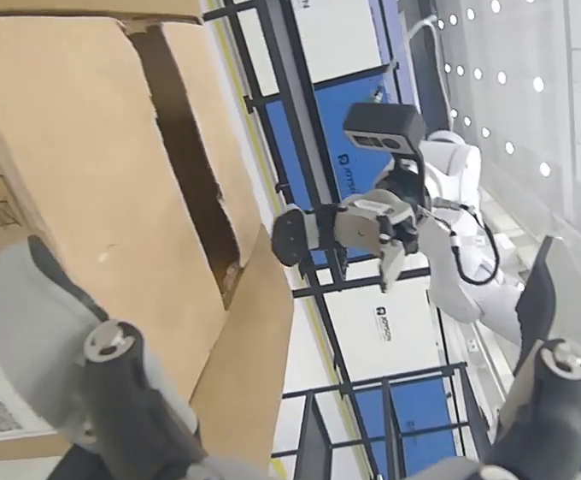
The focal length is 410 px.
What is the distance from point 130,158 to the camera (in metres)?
0.254

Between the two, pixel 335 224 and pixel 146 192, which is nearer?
pixel 146 192

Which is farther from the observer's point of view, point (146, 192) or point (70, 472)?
point (146, 192)

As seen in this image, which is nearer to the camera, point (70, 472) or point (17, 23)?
point (70, 472)

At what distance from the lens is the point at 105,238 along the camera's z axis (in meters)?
0.225

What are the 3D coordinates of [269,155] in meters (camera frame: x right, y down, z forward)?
(-0.171, -0.695, 3.398)

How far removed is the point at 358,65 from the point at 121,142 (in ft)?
9.665

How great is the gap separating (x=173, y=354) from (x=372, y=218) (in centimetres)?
20.6

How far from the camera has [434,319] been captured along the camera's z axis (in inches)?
137.53

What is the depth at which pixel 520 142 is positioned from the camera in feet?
18.436

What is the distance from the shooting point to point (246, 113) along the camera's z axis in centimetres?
318.6

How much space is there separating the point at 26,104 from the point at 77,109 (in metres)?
0.030

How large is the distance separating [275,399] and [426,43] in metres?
0.768

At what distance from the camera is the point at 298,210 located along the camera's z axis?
1.310 ft

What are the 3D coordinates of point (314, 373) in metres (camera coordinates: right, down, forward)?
(0.194, 1.051, 3.266)

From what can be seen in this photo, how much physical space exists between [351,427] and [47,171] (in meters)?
3.935

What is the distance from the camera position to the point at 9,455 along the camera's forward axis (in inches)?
10.91

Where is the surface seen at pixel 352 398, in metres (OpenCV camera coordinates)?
(0.548, 1.403, 3.628)

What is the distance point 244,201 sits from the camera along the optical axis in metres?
0.451

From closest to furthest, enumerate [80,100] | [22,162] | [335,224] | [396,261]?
1. [22,162]
2. [80,100]
3. [396,261]
4. [335,224]

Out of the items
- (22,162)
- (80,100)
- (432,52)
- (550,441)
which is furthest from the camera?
(432,52)

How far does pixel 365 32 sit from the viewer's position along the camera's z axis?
9.074 feet

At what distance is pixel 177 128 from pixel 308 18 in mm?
2839
